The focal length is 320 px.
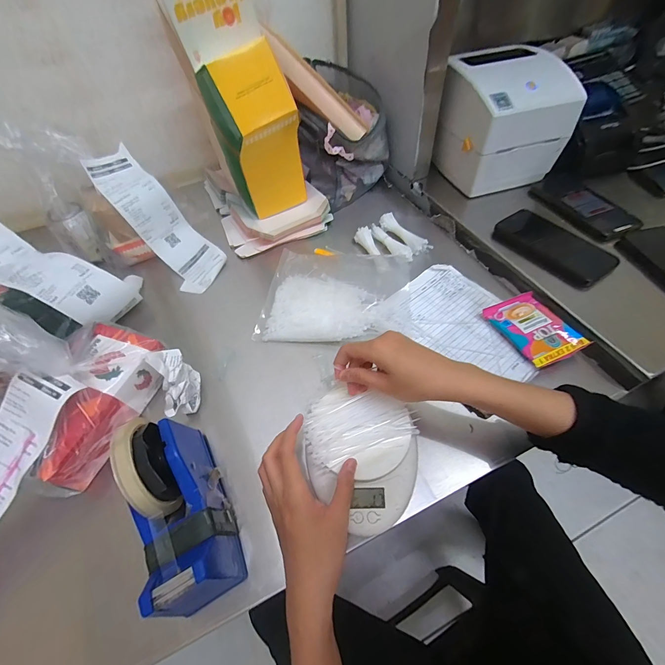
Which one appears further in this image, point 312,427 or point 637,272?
point 637,272

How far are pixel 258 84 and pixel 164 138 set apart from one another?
36.7 centimetres

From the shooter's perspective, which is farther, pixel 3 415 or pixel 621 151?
pixel 621 151

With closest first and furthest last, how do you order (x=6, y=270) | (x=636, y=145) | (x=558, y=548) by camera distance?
(x=6, y=270) < (x=558, y=548) < (x=636, y=145)

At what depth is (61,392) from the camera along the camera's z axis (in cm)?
32.7

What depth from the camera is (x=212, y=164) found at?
0.764m

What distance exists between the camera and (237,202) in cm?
64.2

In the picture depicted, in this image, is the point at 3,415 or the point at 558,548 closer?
the point at 3,415

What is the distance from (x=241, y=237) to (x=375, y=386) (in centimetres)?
42.1

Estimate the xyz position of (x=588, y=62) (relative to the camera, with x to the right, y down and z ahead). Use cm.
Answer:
(69.2, -73.0, 85.9)

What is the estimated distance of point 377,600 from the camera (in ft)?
2.921

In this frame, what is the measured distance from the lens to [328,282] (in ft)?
1.666

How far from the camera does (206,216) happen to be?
0.607 m

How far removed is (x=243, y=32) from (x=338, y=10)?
32.3 cm

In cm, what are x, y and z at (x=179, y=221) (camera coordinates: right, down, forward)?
(-27.2, -19.6, 56.3)

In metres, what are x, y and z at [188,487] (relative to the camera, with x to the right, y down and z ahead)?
(-0.130, 0.141, 0.287)

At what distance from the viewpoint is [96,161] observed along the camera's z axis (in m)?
0.498

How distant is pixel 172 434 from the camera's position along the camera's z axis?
304 mm

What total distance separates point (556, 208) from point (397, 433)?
1.670 ft

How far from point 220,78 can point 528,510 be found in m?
0.836

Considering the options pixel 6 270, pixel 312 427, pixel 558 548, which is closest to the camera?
pixel 312 427

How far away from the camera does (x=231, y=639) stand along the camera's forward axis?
82.6cm

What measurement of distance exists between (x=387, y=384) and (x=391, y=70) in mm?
593
